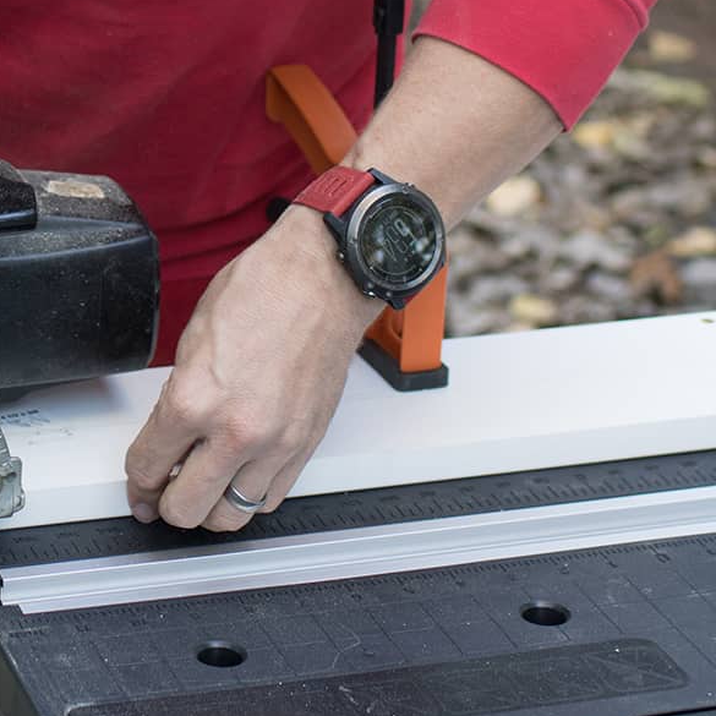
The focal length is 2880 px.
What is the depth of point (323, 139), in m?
1.391
